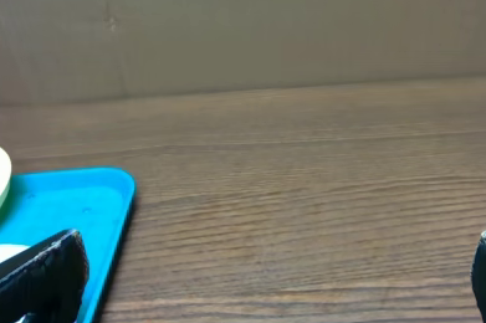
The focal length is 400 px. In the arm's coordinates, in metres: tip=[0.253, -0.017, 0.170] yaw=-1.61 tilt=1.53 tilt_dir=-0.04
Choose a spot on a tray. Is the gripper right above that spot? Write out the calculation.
Tray: at (70, 206)
Where the gripper would land: below the picture
Gap right in the picture ≈ -0.213 m
Gap up in the picture ≈ 0.235 m
Picture right, in the arm's axes = (cos(yaw), sin(yaw)) = (cos(-1.61), sin(-1.61)) = (-0.039, -0.999)
Picture up, in the arm's axes = (-sin(yaw), cos(yaw)) = (0.999, -0.039)
Move = gap right × picture right + gap up × picture up = -0.213 × (-0.039, -0.999) + 0.235 × (0.999, -0.039) = (0.243, 0.204) m
Goal = tip + move = (0.253, -0.017) + (0.243, 0.204) = (0.496, 0.187) m
Distance to move = √(0.243² + 0.204²) = 0.317 m
Lined up (within 0.02 m)? 0.317 ≥ 0.02, so no
